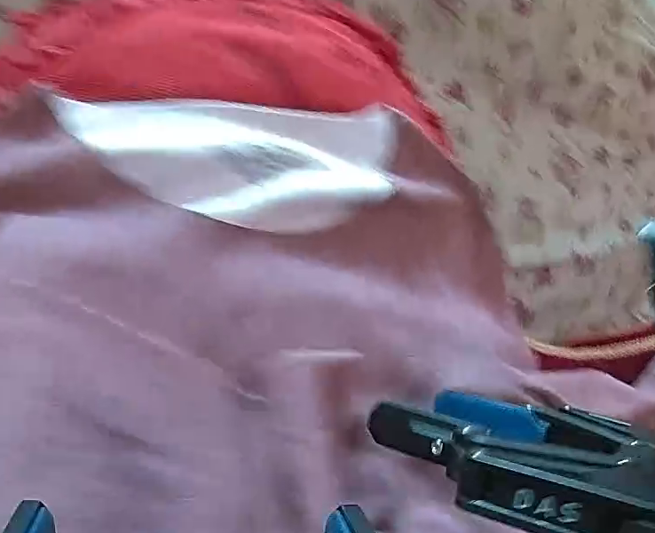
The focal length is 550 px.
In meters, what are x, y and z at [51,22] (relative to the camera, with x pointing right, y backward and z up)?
(-0.146, -0.269, 0.151)

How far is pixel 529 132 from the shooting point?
0.577m

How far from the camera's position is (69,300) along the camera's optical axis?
0.195 metres

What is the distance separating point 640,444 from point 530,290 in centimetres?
36.4

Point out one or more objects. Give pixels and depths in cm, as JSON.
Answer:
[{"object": "mauve-pink small garment", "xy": [124, 409], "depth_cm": 18.3}, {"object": "red garment", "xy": [195, 35], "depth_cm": 28.4}]

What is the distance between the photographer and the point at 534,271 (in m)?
0.554

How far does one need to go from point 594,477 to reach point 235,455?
13.8 cm

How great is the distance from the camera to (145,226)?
237 mm

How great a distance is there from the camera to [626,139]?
0.664m

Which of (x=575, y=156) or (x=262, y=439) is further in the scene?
(x=575, y=156)

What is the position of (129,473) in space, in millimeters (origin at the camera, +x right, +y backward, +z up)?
(-69, -174, -73)

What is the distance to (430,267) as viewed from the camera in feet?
1.125

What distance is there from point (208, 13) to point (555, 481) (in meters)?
0.291

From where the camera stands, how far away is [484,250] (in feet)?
1.289

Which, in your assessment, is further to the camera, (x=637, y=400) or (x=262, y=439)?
(x=637, y=400)

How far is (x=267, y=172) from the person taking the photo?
28.0cm

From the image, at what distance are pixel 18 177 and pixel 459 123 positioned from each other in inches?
15.91

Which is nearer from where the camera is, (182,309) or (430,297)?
(182,309)
